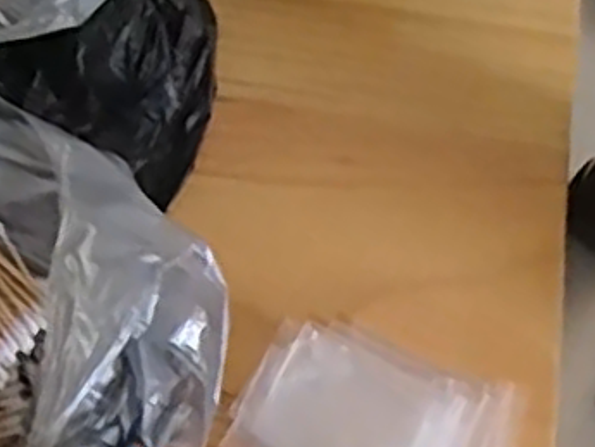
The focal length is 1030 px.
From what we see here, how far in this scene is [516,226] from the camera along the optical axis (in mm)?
655

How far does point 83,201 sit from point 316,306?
166 millimetres

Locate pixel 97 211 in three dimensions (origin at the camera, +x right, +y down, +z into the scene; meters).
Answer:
(-0.101, -0.006, 0.513)

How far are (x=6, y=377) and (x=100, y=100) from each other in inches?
6.97

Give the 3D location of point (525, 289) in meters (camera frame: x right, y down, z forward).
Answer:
(0.133, 0.039, 0.634)

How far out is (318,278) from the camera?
2.062 ft

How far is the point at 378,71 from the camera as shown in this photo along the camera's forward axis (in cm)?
70.1

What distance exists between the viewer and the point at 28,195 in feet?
1.775

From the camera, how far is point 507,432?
1.897 feet

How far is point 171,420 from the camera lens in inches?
21.59

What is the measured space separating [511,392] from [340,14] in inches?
11.02

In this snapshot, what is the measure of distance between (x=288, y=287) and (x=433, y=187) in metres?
0.120

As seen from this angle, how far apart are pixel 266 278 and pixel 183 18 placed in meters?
0.163

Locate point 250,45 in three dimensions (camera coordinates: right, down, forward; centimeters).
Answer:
(-3.2, -11.7, 68.0)

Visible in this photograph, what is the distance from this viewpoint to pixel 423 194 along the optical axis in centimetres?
66.6

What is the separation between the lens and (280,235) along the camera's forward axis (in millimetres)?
636

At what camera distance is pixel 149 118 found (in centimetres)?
61.4
